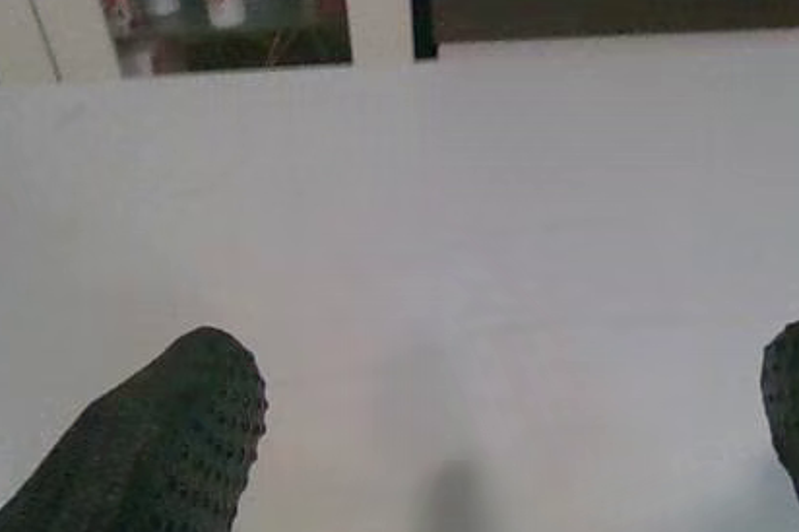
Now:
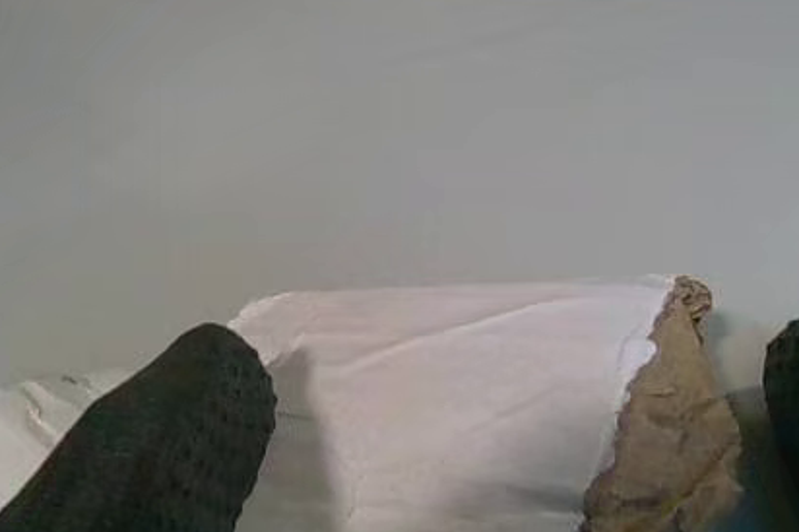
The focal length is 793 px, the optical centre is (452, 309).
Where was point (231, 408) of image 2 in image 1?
on the gripper
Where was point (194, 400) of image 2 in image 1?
on the gripper
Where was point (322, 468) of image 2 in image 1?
out of view
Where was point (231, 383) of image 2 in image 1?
on the gripper
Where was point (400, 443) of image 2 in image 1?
out of view
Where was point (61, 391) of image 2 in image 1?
out of view
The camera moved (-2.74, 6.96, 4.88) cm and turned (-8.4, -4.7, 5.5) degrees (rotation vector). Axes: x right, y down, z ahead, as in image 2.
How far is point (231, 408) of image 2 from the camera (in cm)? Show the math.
Same point in image 1: it moves with the camera, so can't triangulate
Depth ~ 8.5 cm
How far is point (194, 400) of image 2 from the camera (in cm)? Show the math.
Same point in image 1: it moves with the camera, so can't triangulate
Depth ~ 7.7 cm
